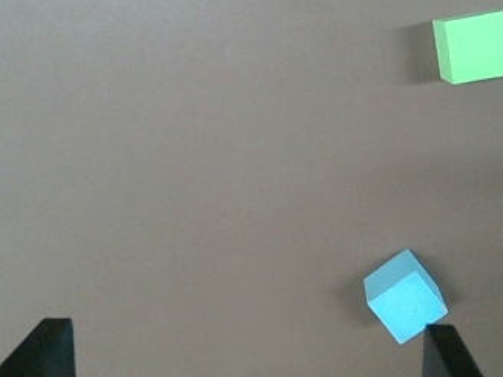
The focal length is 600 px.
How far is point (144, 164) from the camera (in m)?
0.654
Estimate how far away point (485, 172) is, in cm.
63.8
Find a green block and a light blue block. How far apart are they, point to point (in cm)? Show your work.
Green block: pixel (474, 45), depth ≈ 55.4 cm
Light blue block: pixel (402, 295), depth ≈ 60.2 cm
Offset in the image plane ≈ 25.3 cm
Depth offset = 60.2 − 55.4 = 4.8 cm
Straight-line distance = √(offset in the image plane² + depth offset²) = √(25.3² + 4.8²) = 25.8 cm
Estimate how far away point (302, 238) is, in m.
0.662
